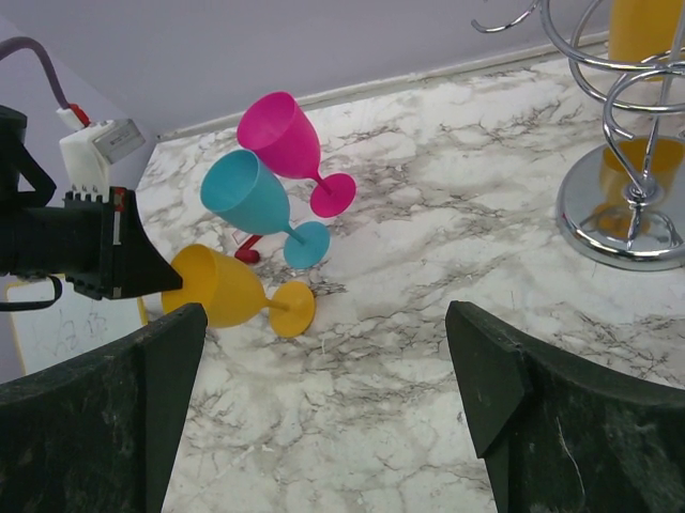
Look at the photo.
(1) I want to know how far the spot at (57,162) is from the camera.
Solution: 30.8 inches
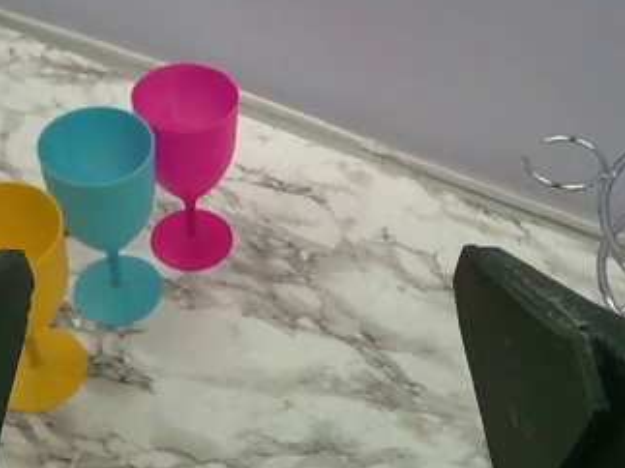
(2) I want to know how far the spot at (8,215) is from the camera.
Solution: 19.8 inches
